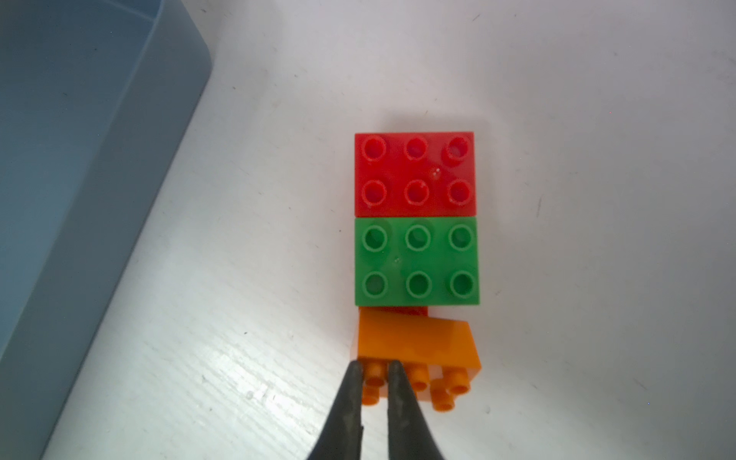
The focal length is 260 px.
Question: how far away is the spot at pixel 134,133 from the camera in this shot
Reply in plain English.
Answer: It's 11.4 centimetres away.

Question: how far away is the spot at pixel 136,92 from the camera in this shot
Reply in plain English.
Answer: It's 10.8 centimetres away.

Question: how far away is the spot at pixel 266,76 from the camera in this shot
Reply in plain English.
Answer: It's 14.3 centimetres away.

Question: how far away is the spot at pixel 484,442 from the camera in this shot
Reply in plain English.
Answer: It's 12.9 centimetres away.

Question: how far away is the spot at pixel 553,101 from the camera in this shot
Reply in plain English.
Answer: It's 14.2 centimetres away.

